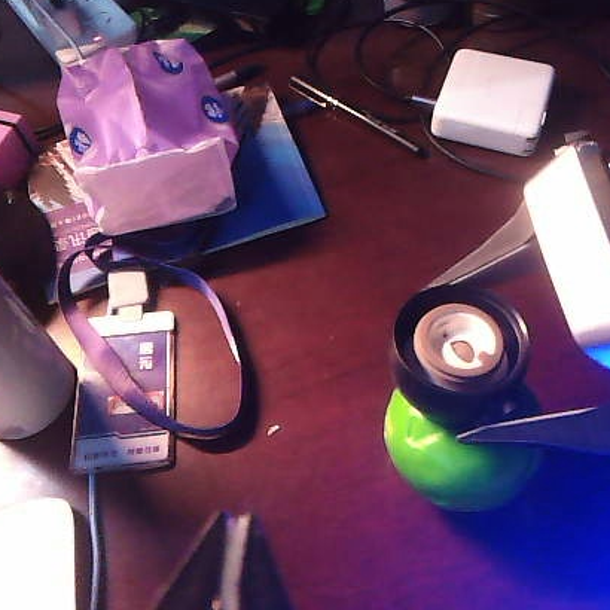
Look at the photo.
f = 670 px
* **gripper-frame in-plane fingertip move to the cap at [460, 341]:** right: 0.083 m, down: 0.112 m
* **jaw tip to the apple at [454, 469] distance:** 0.256 m
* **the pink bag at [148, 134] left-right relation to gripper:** left
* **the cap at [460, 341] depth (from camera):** 0.320 m
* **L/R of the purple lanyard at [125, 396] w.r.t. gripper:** left
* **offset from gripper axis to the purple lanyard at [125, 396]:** left: 0.103 m, down: 0.202 m
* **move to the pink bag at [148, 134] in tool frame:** left: 0.093 m, down: 0.063 m, forward: 0.351 m
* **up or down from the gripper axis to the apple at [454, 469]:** down
